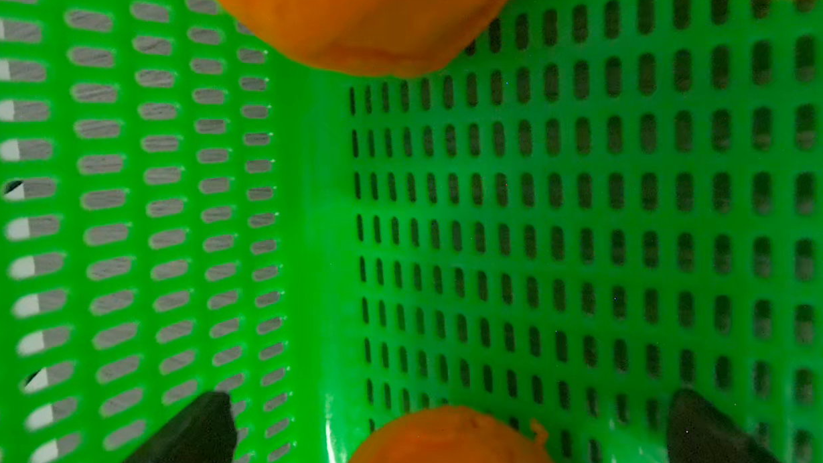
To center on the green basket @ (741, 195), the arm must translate right.
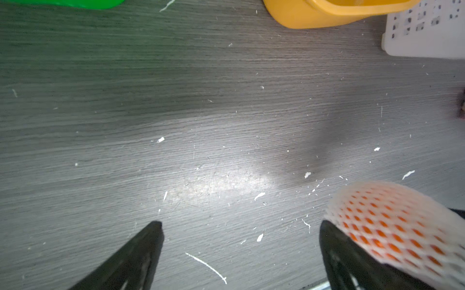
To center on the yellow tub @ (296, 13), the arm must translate right.
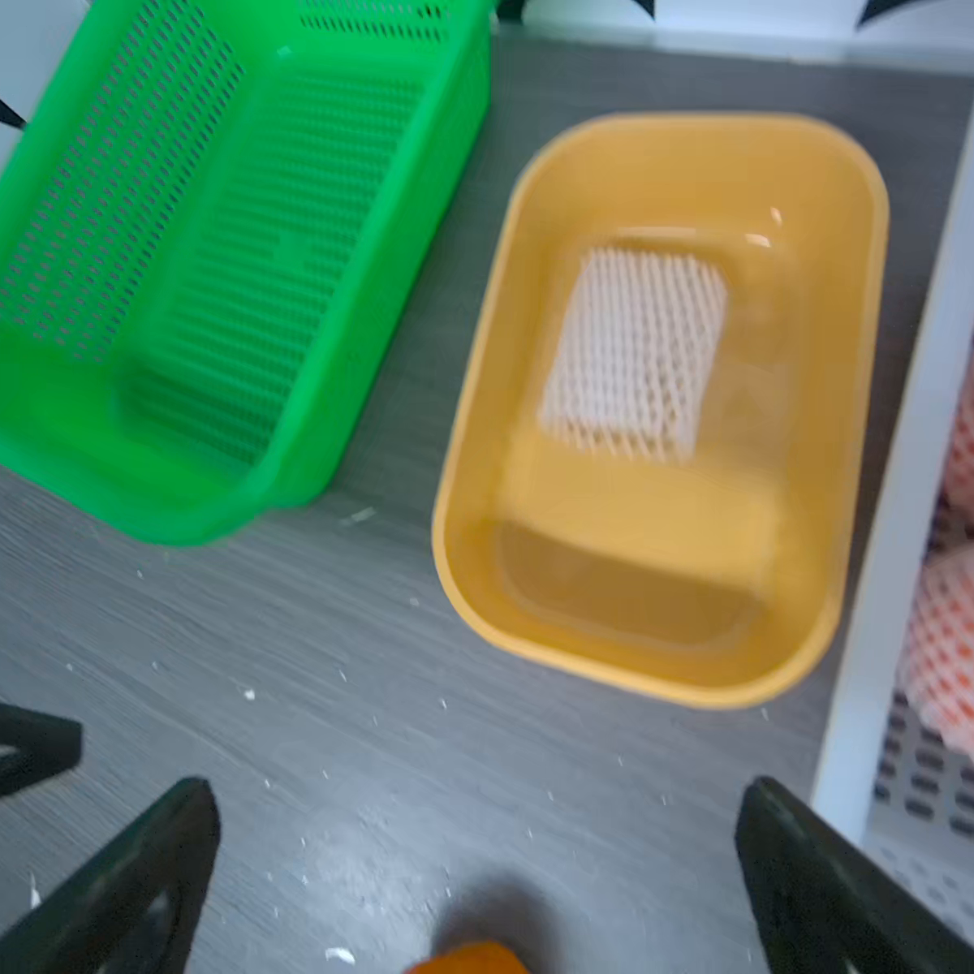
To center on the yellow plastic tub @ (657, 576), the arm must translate right.
